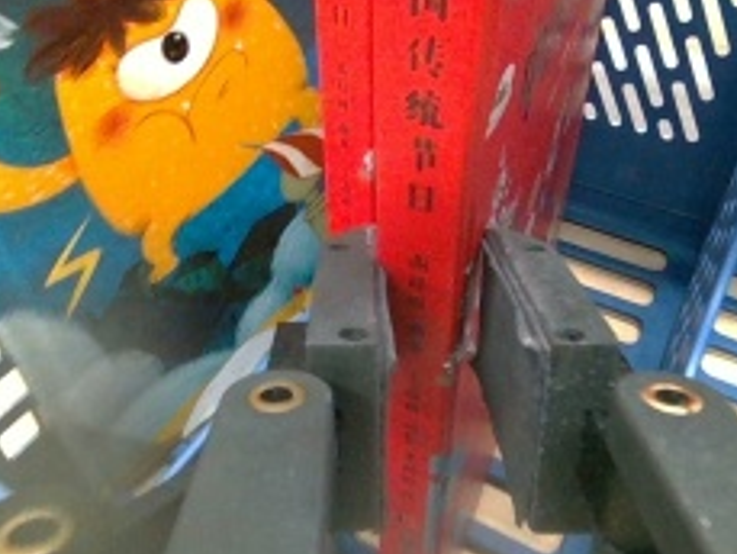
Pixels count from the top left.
Query: how far away is the red book at (429,181) from the point at (613,162)
Result: 24.5 centimetres.
Query: What's the camera's distance to the red book at (429,181)?
Result: 8.8 centimetres.
Query: Estimate how far from the lens the point at (699,429) is.
Result: 6.5 centimetres.
Query: Tell me how far into the scene the point at (275,82) sits, measured from the camera.
Result: 21.6 centimetres.
Query: Which object lies further away from the lens, the point at (458,278) or the point at (613,162)?
Result: The point at (613,162).
Query: So how far away from us is the point at (104,423) in this picture?
Result: 21.2 centimetres.
